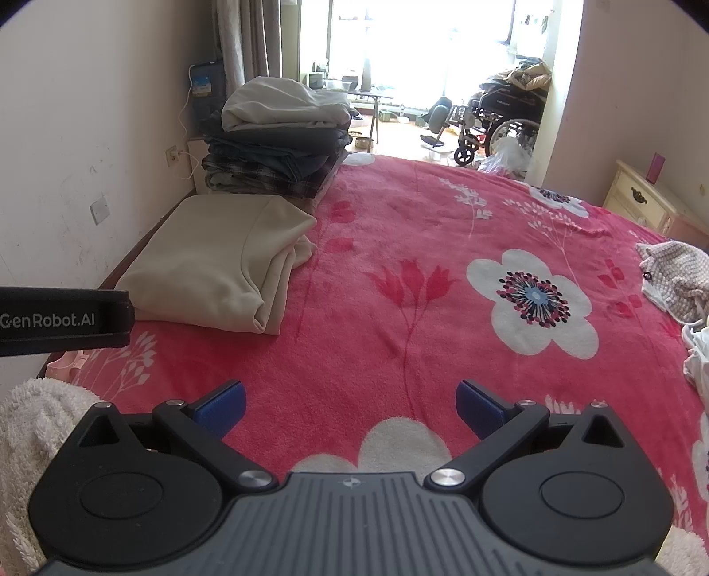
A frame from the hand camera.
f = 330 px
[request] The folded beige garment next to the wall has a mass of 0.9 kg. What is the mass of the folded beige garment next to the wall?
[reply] 0.9 kg
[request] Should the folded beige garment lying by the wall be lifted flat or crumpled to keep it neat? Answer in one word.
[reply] Flat
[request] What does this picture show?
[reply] A gripper is held over a bed with a floral cover and folded clothes, with a wheelchair near a bright window in the background.
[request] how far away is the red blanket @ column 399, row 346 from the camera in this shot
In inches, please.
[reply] approx. 14.3 inches
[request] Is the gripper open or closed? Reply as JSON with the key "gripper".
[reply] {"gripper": "open"}
